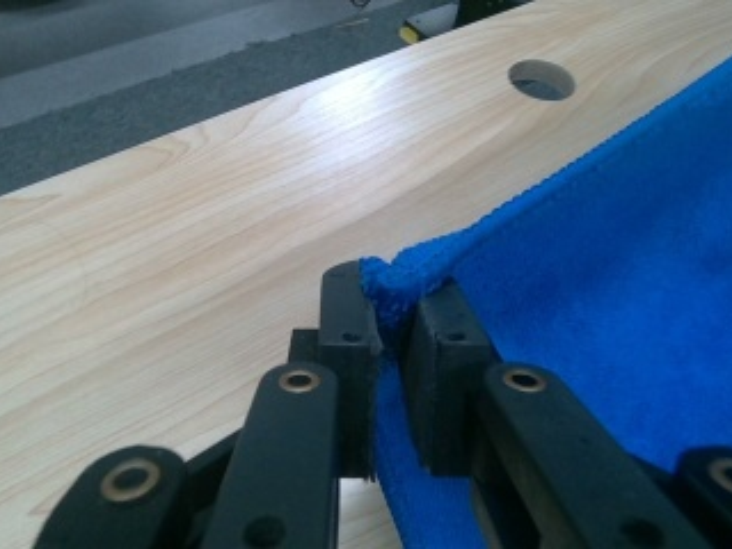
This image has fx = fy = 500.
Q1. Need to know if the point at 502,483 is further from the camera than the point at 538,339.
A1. No.

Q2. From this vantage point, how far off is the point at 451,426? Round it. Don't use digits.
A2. Three inches.

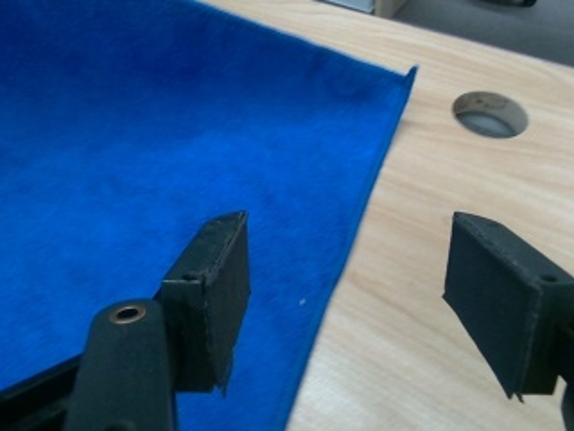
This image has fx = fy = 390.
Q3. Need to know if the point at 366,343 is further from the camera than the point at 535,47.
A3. No.

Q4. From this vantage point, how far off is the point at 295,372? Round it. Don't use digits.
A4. Six inches.

